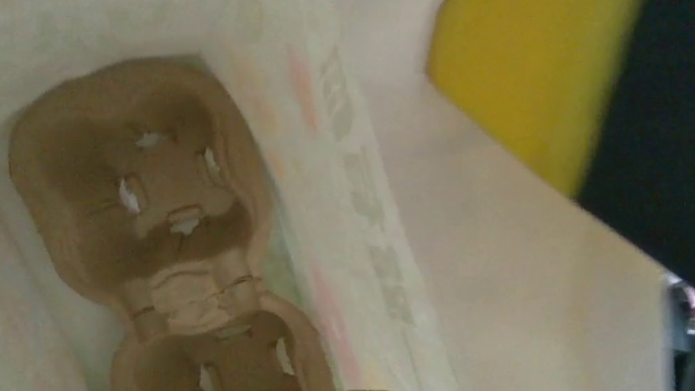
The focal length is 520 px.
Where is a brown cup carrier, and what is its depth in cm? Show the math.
Location: (138, 172)
Edge pixels: (84, 294), (271, 210)
Span in pixels = √((271 − 84)² + (294 − 210)²) = 205 px
Actual span ≈ 8.7 cm
Distance = focal length × actual span ÷ span in pixels = 520 × 8.7 ÷ 205 = 22.1 cm
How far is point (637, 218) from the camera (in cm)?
6.1
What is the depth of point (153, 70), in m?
0.215
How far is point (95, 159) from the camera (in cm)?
22.5
